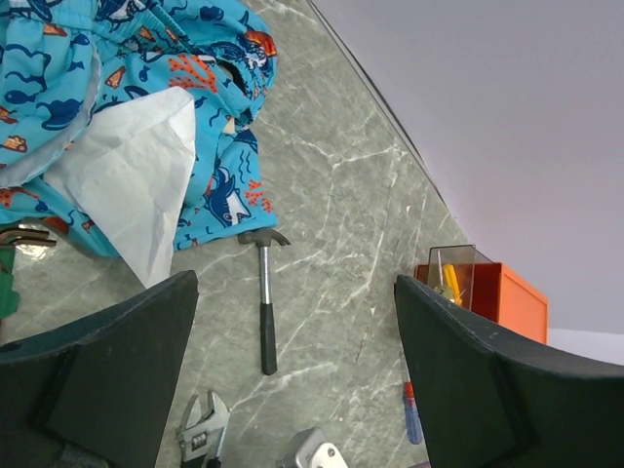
> teleop check: sideways distance from claw to the small hammer near x=263, y=302?
Should be 4.9 centimeters to the left.
> How far in front of the end effector tip, along its axis, is the small hammer near x=263, y=302?
Roughly 13.6 centimeters ahead of the tips.
